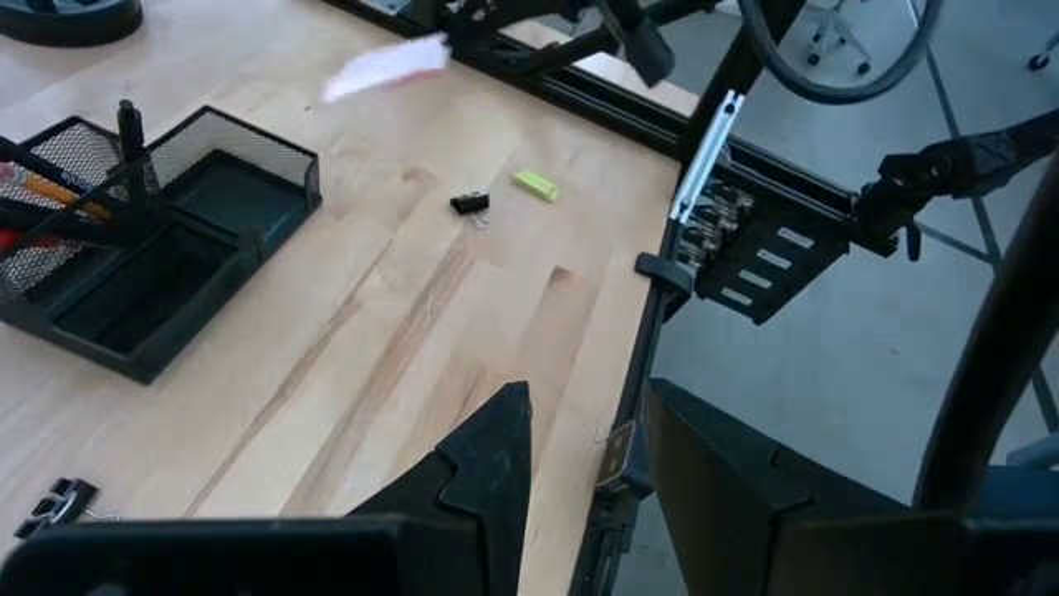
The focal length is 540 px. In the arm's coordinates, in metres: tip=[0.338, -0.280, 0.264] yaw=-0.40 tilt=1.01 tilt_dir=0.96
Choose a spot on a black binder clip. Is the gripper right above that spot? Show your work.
Black binder clip: pixel (60, 507)
Where the gripper would land: (406, 589)
Gap right in the picture ≈ -0.189 m
Gap up in the picture ≈ 0.030 m
Picture right, in the arm's axes = (cos(yaw), sin(yaw)) = (cos(-0.40), sin(-0.40)) = (0.921, -0.389)
Picture up, in the arm's axes = (-sin(yaw), cos(yaw)) = (0.389, 0.921)
Move = gap right × picture right + gap up × picture up = -0.189 × (0.921, -0.389) + 0.030 × (0.389, 0.921) = (-0.162, 0.101) m
Target = tip + move = (0.338, -0.280) + (-0.162, 0.101) = (0.176, -0.179) m
Distance to move = √((-0.162)² + 0.101²) = 0.191 m
Lined up (within 0.02 m)? 0.191 ≥ 0.02, so no
